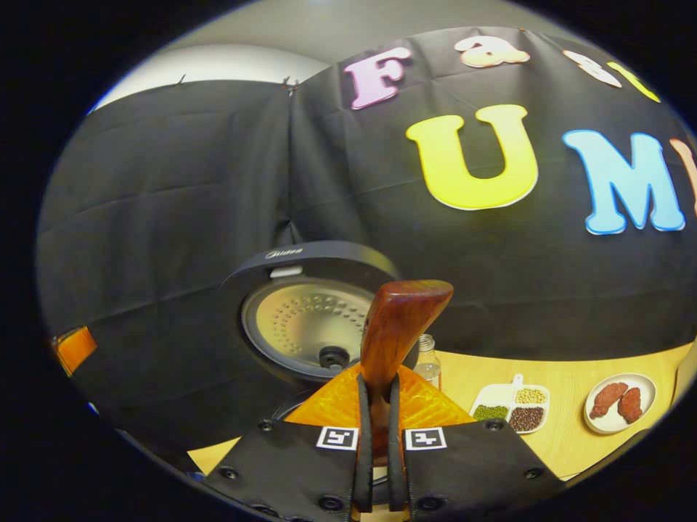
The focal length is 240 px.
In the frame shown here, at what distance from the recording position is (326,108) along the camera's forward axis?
81.8 centimetres

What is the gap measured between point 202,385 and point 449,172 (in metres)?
1.163

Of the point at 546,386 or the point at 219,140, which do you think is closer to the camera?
the point at 546,386

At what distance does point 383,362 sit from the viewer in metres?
0.097

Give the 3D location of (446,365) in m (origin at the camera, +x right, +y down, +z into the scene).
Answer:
(0.252, 0.319, 0.523)

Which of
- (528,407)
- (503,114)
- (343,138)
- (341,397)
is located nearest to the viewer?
(341,397)

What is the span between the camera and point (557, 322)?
0.400m

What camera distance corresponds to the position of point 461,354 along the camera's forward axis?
0.555 meters

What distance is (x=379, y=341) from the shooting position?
9.2 cm

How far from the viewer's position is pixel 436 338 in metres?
0.635

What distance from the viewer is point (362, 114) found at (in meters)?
0.707

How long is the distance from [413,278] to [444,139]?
47.2 centimetres

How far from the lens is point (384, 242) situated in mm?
710

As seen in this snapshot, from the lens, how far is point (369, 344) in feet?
0.312

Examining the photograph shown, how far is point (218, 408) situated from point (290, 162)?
1246mm

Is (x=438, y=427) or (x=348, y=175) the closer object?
(x=438, y=427)

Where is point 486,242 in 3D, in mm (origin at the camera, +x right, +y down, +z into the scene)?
(344, -55, 513)

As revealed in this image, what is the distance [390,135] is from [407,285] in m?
0.743

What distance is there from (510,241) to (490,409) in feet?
1.466

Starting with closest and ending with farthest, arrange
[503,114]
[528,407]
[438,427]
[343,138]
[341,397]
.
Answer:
[438,427]
[341,397]
[528,407]
[503,114]
[343,138]

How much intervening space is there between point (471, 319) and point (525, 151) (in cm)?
54.1

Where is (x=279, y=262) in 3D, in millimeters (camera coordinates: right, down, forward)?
(-65, 1, 214)

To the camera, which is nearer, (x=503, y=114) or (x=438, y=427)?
(x=438, y=427)
